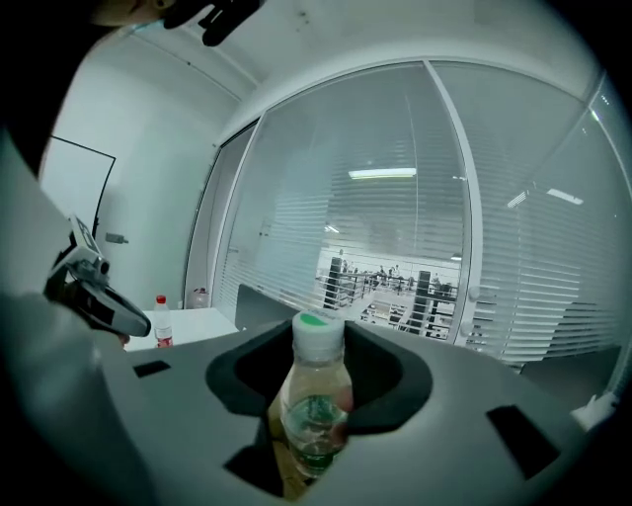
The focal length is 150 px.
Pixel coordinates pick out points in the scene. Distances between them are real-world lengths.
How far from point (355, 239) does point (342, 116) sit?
0.64 meters

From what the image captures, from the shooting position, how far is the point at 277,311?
55.0cm

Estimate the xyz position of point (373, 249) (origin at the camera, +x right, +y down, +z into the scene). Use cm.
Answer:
(18.3, 0.4, 46.3)

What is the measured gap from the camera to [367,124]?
1.715 feet

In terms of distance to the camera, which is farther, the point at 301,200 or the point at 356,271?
the point at 301,200

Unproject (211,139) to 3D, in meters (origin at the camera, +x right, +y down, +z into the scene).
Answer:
(-1.329, -1.369, 1.391)

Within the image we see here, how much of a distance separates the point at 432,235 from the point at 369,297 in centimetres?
26.8

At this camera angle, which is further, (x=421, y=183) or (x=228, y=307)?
(x=228, y=307)

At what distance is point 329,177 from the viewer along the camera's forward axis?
0.59m

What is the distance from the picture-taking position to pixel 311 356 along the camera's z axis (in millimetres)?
86

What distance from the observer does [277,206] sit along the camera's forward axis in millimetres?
717

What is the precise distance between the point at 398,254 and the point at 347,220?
21.1 centimetres

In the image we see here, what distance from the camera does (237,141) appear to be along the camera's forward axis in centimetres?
137.5

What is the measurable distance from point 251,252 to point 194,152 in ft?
5.31

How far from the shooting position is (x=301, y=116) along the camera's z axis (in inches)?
29.49

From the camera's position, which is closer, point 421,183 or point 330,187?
point 421,183

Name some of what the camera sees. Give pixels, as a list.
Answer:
- clear green-capped bottle [314, 395]

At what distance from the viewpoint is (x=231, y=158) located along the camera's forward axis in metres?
1.70
